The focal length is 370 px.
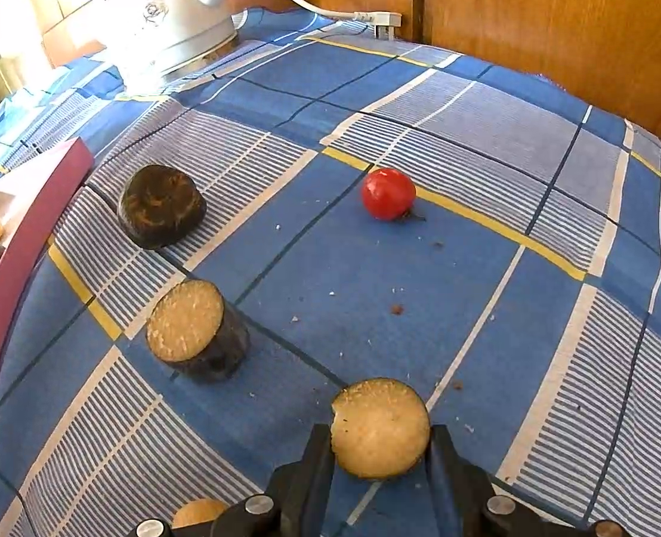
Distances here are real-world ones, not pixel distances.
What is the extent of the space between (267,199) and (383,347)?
107 millimetres

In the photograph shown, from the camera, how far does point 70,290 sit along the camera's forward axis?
0.172 m

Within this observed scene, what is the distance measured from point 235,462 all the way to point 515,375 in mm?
116

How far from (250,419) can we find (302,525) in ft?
0.226

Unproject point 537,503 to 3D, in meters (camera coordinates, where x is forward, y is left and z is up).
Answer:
(0.097, -0.074, -0.083)

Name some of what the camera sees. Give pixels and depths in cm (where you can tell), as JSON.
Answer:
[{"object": "half-hidden slice", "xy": [379, 428], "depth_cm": 10.1}, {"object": "kettle", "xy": [170, 10]}]

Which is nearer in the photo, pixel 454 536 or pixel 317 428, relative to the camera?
pixel 454 536

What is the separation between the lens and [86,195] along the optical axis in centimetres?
21.0

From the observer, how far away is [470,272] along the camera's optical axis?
0.158 metres

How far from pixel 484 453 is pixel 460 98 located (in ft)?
0.805

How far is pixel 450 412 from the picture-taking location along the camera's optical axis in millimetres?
124

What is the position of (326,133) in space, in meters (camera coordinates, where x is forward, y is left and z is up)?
(0.230, 0.004, 0.089)

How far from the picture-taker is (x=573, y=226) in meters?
0.167

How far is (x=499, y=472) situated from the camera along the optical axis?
0.107 m

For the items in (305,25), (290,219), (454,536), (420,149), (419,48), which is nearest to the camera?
(454,536)

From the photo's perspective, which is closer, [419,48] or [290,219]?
[290,219]

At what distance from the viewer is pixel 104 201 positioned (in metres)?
0.206

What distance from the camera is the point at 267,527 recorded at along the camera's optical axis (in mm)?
65
